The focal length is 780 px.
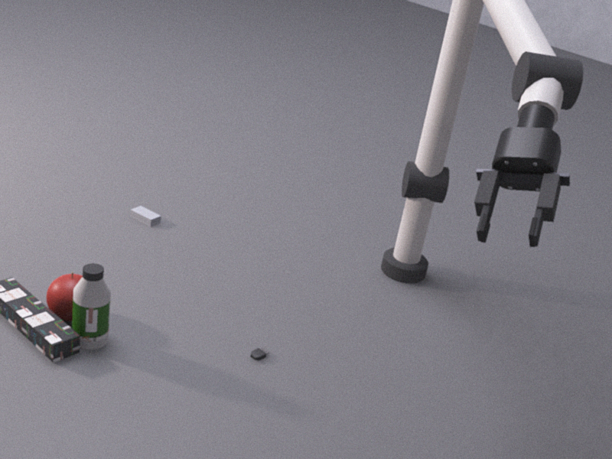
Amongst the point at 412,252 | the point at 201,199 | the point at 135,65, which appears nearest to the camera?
the point at 412,252

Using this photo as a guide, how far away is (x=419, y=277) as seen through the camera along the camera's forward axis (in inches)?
58.74

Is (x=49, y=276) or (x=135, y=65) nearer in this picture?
(x=49, y=276)

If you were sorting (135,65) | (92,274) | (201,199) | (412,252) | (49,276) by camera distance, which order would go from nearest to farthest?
(92,274) → (49,276) → (412,252) → (201,199) → (135,65)

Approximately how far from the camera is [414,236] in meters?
1.465

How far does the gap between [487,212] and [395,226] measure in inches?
31.23

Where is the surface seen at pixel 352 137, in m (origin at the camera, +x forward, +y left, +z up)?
(2.211, -0.132, 0.263)

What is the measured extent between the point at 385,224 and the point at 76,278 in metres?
0.749

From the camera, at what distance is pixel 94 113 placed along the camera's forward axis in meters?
2.051

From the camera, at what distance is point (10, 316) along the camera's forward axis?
3.859 ft

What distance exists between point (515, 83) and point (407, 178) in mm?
379

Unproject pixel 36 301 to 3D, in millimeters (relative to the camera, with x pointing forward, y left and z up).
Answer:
(1190, 414, -110)

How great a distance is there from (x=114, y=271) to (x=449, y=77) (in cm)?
67.4

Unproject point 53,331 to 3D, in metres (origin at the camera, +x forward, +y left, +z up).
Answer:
(1.129, 0.368, -0.149)

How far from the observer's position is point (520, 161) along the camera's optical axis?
37.10 inches

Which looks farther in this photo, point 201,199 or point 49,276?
point 201,199

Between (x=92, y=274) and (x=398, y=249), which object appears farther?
(x=398, y=249)

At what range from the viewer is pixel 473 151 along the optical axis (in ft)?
7.463

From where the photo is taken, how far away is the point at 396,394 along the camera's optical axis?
1177 mm

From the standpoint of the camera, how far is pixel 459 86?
134.5 centimetres

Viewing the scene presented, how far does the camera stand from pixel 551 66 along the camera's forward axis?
102.8 cm

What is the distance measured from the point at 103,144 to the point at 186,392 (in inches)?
37.03

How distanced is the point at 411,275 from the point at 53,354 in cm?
68.2
